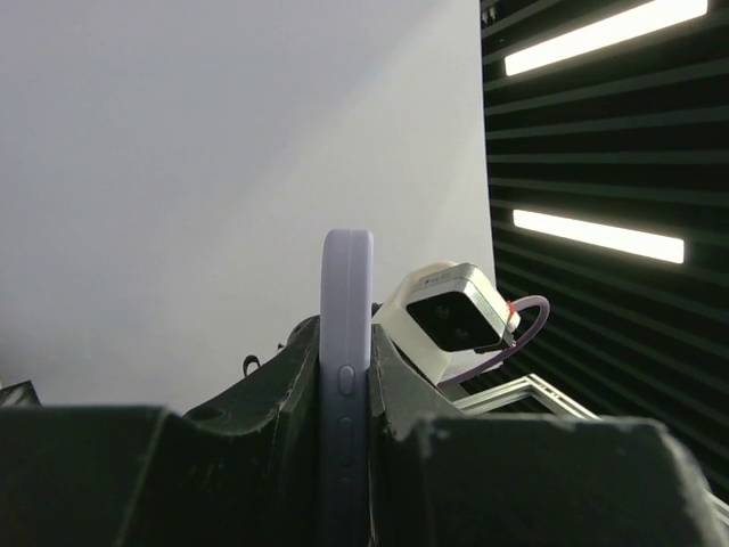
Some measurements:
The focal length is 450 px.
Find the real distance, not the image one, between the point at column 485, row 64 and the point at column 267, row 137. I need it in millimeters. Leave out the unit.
2463
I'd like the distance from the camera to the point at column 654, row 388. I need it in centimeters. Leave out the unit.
229.1
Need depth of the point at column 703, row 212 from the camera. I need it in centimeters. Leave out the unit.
179.0
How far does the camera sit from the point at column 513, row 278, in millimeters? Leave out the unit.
3182
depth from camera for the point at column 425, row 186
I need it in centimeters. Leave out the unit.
90.3
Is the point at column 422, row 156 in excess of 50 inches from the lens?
no
